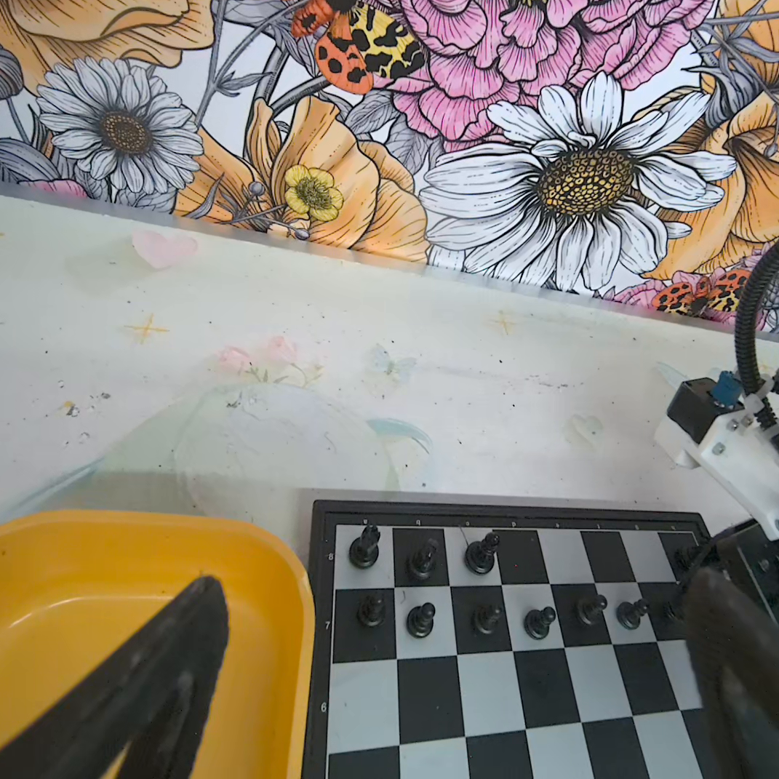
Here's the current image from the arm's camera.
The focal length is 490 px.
[request] How far does the board at (x=576, y=704) sit to either side of the jaws? I need it in inches. Use a full sentence.
[reply] The left/right displacement of the board at (x=576, y=704) relative to the tool tip is 2.8 inches to the right.
[request] From the wrist camera view, how far is the yellow tray at (x=23, y=607) from the fingertips? I need it in inches. Use a full sentence.
[reply] The Euclidean distance from the gripper fingertips to the yellow tray at (x=23, y=607) is 10.8 inches.
[request] How much further along its pointing direction must the tool tip go to reach the level of the board at (x=576, y=704)? I need it in inches. Use a full sentence.
[reply] Along where the gripper points, the separation between its tips and the board at (x=576, y=704) is 4.1 inches.
